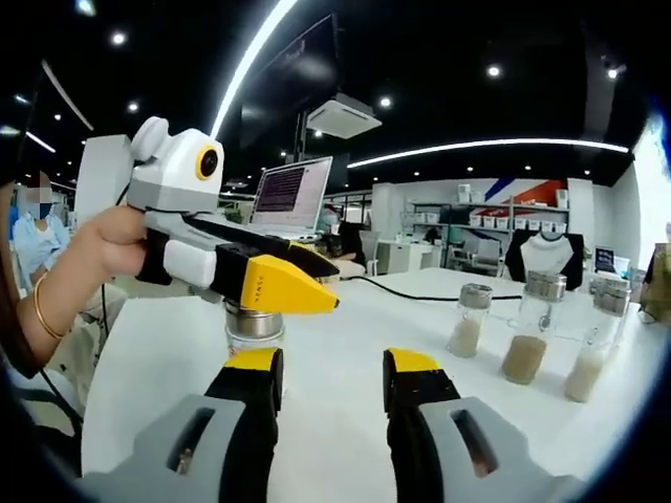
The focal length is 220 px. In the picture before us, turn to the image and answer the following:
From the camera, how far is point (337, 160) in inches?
72.91

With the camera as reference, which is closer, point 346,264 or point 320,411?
point 320,411

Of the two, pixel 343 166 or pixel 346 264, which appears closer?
pixel 343 166

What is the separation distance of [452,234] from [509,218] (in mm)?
1739

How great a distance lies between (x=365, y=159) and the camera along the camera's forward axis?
15.188 ft

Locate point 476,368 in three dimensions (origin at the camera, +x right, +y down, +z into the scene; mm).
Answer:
(172, 140, 195)

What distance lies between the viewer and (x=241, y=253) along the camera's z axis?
0.104 meters

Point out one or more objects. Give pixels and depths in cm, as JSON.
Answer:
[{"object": "laptop screen", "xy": [290, 196], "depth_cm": 69.2}]

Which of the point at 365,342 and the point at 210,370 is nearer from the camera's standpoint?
the point at 210,370

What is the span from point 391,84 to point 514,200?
3703mm

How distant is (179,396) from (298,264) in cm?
16.3

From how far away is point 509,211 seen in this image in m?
3.634

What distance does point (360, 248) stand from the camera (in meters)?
2.281

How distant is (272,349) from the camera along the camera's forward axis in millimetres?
102

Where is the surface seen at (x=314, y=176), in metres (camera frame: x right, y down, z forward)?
(-0.053, -0.226, 0.646)

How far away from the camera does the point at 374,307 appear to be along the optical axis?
42.2 cm

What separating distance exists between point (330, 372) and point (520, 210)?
17.231ft

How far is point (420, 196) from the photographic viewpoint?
520.3 cm
